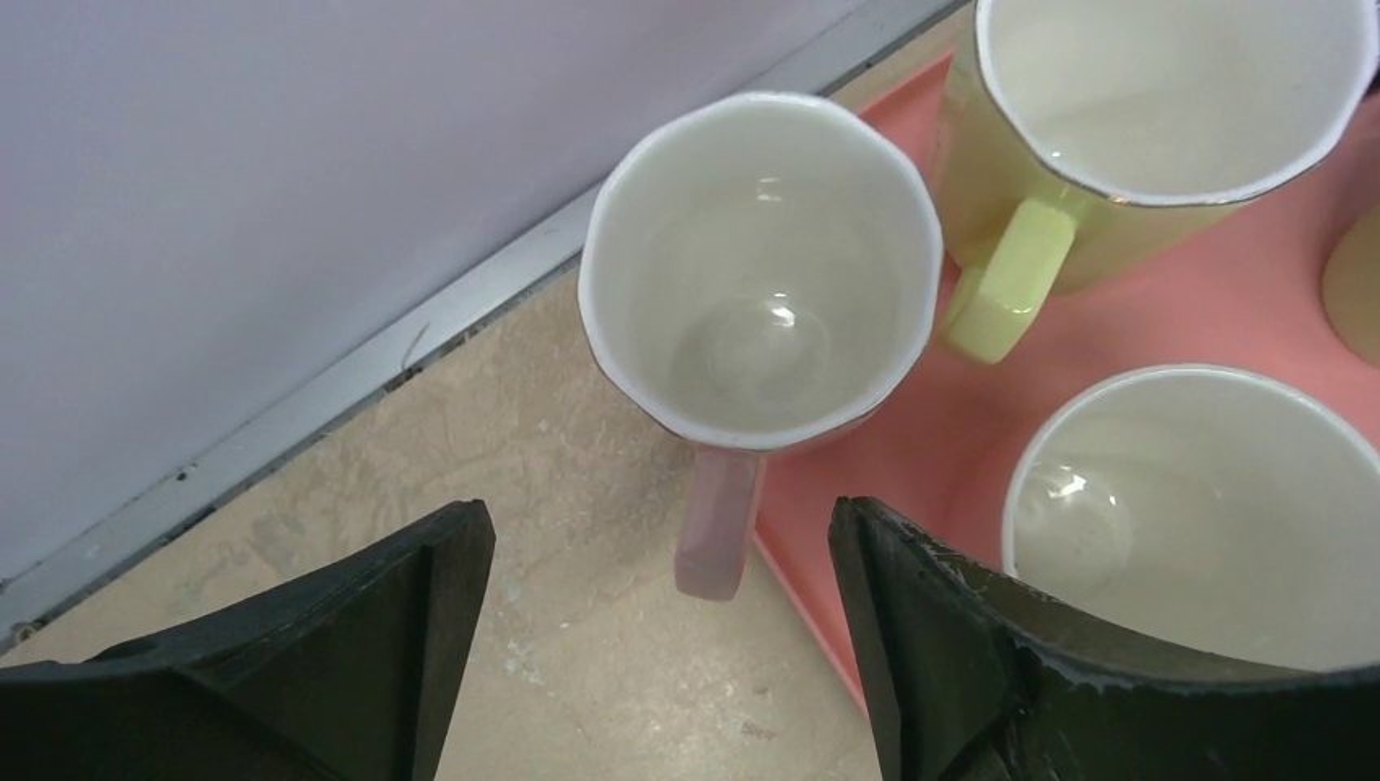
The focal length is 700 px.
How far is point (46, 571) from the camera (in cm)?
30.9
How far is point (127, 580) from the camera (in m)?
0.29
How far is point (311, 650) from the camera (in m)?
0.08
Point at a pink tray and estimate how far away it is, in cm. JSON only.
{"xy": [1214, 305], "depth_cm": 24.8}
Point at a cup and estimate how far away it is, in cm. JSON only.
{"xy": [744, 280], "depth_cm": 25.0}
